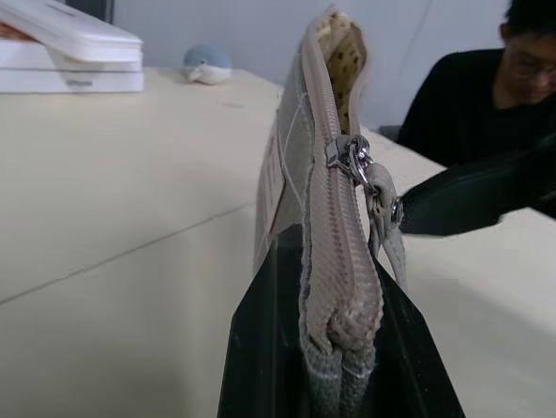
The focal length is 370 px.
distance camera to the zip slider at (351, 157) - 80 millimeters.
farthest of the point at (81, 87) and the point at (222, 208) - The point at (81, 87).
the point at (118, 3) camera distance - 809 millimeters.
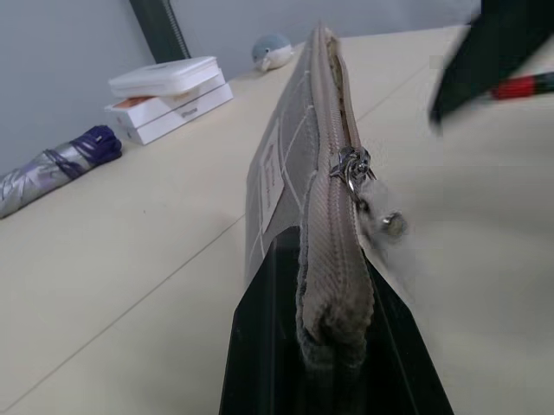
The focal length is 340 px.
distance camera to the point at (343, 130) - 95 millimeters.
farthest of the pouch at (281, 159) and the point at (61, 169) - The point at (61, 169).
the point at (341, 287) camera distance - 58 millimeters.
